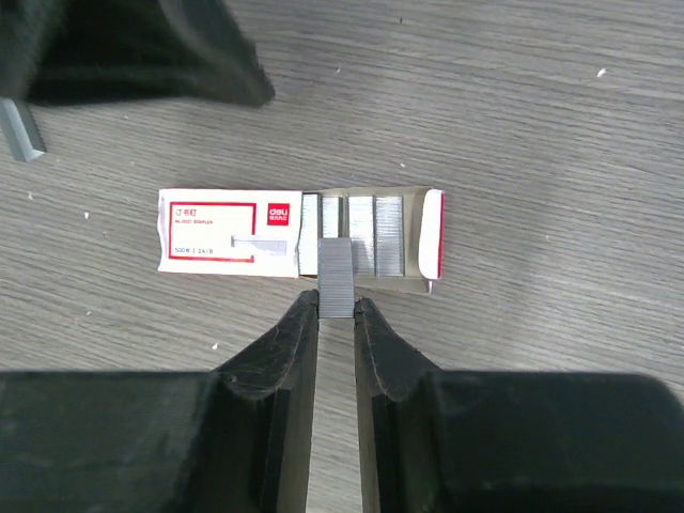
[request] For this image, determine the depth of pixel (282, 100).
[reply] 7.7 in
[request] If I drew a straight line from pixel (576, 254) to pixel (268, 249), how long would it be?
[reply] 5.2 in
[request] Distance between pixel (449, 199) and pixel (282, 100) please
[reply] 3.5 in
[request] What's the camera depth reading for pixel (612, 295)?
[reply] 6.9 in
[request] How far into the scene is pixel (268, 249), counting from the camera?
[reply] 7.3 in
